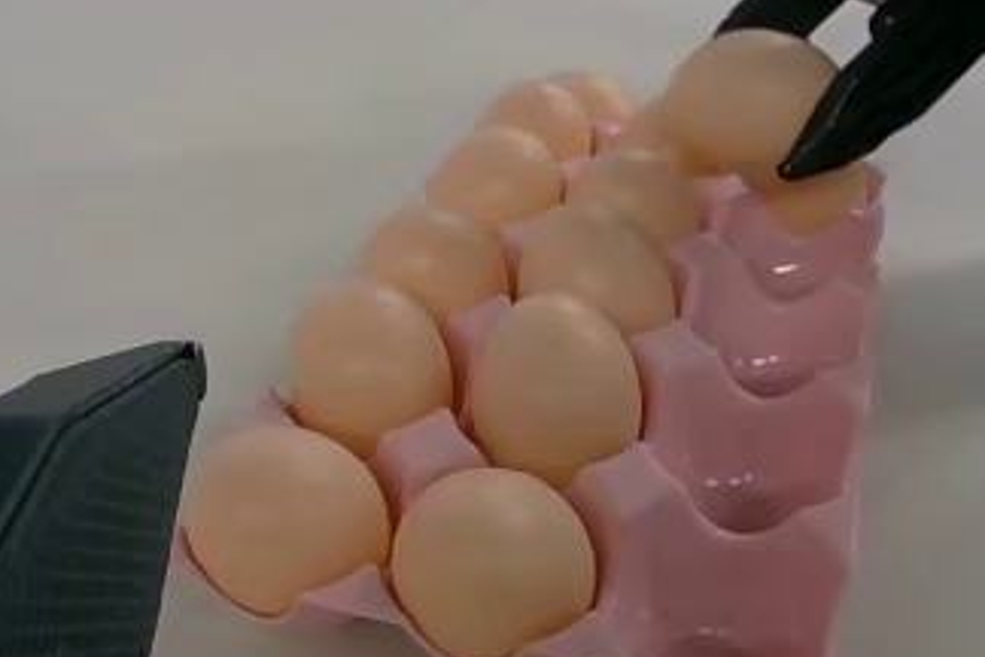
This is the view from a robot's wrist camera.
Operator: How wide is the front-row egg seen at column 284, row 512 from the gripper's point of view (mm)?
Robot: Close to 37 millimeters.
